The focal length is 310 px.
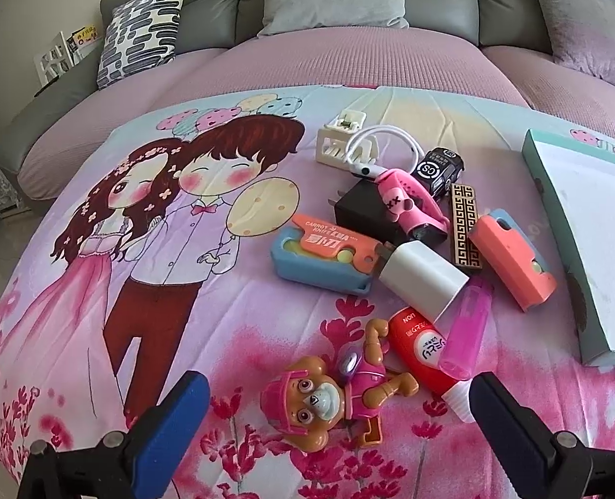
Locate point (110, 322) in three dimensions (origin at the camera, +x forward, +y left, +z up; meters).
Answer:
(0.207, 0.162, -0.053)

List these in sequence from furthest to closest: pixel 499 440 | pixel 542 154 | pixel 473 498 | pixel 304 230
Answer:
pixel 542 154 → pixel 304 230 → pixel 473 498 → pixel 499 440

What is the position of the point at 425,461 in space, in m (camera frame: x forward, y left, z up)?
(0.121, -0.058, -0.107)

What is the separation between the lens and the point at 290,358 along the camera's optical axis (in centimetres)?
17.2

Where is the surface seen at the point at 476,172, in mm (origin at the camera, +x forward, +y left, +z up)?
(247, -152, 76)

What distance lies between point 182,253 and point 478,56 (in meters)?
0.713

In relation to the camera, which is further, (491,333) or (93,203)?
(93,203)

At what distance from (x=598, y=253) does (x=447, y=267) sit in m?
0.159

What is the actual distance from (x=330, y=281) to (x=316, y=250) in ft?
0.073

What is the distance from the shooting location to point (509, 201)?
22.1 cm

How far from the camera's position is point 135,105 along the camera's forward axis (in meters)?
0.620

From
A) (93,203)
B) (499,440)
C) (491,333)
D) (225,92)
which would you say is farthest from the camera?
(225,92)

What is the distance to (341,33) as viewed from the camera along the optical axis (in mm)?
600

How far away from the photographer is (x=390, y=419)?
0.461 feet

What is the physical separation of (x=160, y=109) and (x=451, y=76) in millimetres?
505

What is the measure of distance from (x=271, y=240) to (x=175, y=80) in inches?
27.71

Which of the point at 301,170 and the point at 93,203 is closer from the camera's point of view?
the point at 301,170

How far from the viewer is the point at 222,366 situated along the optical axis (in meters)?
0.174

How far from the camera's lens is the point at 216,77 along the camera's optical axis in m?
0.541

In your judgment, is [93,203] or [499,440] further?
[93,203]

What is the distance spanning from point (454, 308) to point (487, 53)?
0.904 meters

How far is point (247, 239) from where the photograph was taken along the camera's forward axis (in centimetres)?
23.7

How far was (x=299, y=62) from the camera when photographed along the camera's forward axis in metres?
0.503
